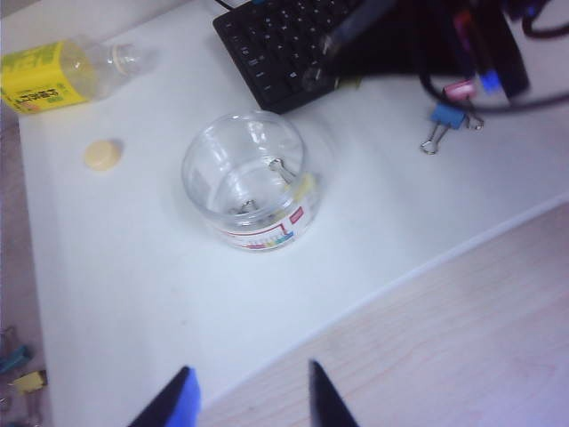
the yellow cap at column 101, row 156 horizontal offset from tool tip = Left by 189 mm.
end effector to the yellow cap at column 101, row 156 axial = 327 mm.
